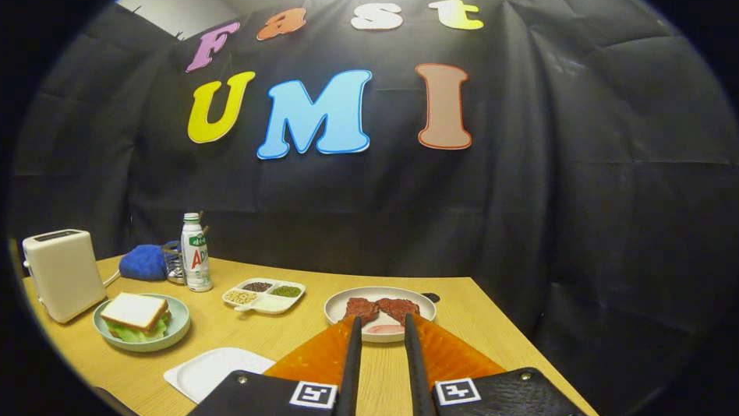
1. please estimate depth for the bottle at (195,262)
46.9 cm.
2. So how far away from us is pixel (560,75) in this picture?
49.8 cm.
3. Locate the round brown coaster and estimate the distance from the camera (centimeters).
I don't see the round brown coaster anywhere in the frame.
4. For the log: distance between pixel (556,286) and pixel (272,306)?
67.1 cm.
